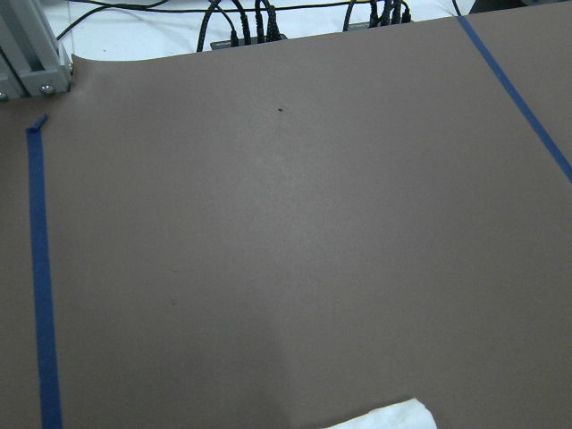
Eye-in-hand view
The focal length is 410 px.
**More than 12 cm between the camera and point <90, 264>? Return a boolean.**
True

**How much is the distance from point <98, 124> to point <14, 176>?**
About 6.9 cm.

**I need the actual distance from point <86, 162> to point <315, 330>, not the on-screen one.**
About 20.2 cm.

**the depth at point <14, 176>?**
About 28.9 cm.

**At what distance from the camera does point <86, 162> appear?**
About 30.0 cm.

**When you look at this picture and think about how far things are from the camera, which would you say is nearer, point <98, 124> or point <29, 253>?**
Point <29, 253>.

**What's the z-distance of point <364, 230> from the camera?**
About 29.6 cm.

